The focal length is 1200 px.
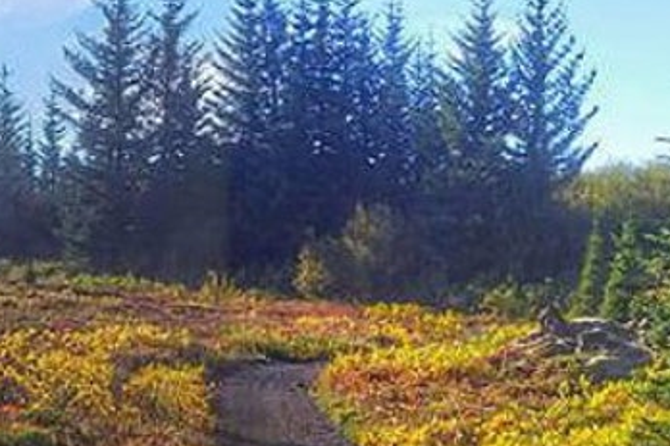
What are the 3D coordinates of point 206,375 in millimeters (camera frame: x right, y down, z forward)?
(-2907, 3478, 27267)

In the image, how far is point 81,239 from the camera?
60331mm

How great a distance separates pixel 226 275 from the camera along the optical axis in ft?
191

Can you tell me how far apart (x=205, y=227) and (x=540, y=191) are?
17.1 meters

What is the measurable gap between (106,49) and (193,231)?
1117 centimetres

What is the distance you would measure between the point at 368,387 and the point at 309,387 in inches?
91.7

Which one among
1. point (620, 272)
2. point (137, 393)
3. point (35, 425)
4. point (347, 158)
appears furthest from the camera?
point (347, 158)

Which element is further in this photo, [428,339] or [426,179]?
[426,179]

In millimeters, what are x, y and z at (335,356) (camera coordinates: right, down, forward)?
(28, 3577, 31999)

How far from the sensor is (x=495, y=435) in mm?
18207

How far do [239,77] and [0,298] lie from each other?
29.5 metres

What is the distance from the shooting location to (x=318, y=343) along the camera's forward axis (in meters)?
34.1

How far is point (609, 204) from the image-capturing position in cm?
5672

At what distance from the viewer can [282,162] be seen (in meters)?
62.1

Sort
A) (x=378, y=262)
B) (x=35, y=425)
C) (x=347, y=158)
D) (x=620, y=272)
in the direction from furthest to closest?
(x=347, y=158)
(x=378, y=262)
(x=620, y=272)
(x=35, y=425)

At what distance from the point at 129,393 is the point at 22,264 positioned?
3516cm

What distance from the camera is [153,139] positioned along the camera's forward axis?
62992 millimetres

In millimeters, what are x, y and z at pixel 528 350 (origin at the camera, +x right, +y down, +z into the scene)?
(4284, 2834, 26403)

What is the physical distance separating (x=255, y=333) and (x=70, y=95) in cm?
3328

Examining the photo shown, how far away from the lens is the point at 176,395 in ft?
74.1

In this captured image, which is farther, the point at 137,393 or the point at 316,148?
the point at 316,148

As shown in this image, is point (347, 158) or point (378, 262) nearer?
point (378, 262)

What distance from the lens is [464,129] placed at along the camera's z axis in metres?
58.0
